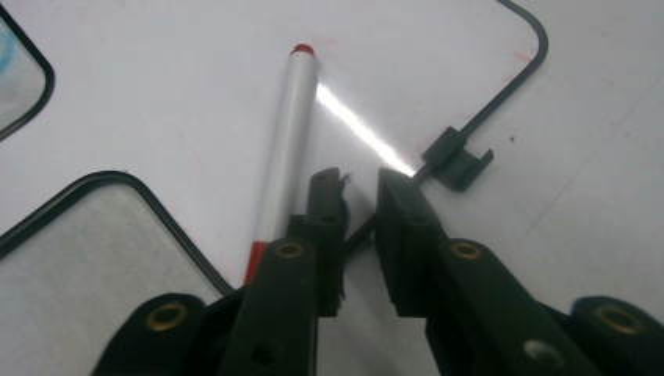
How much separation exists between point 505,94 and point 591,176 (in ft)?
0.138

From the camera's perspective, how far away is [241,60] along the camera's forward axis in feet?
0.452

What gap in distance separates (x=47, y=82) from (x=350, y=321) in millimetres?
151

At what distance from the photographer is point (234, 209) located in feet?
0.383

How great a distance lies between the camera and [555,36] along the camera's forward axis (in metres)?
0.142

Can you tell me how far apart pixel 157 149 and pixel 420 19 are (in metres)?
0.118

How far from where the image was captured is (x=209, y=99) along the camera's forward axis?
5.19 inches

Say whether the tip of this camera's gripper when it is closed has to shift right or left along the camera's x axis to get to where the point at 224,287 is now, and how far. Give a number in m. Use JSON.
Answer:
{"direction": "left", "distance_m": 0.043}

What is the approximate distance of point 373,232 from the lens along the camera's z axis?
11.4cm

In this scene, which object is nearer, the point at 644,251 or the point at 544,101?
the point at 644,251

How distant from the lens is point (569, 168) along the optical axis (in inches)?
4.81

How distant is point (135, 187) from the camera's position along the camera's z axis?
0.120 metres

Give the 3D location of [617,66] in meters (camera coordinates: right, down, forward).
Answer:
(0.115, -0.049, 0.136)

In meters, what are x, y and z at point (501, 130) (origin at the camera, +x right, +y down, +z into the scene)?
(0.064, -0.021, 0.127)

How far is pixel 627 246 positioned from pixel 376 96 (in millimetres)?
99

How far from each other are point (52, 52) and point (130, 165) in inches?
2.70

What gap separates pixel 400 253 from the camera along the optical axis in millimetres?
76

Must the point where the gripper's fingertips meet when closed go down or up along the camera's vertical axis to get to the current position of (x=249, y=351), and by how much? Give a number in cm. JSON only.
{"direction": "down", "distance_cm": 1.6}

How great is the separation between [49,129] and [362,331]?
13.7cm

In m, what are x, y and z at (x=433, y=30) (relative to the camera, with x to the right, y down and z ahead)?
(0.042, -0.065, 0.141)

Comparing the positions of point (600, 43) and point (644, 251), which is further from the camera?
point (600, 43)

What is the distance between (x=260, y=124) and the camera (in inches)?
5.02

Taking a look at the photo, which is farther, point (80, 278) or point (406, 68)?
point (406, 68)

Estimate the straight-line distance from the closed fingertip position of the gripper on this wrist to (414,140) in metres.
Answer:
0.034

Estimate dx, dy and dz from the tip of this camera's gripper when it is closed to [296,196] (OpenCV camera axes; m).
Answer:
(-0.021, -0.003, 0.007)
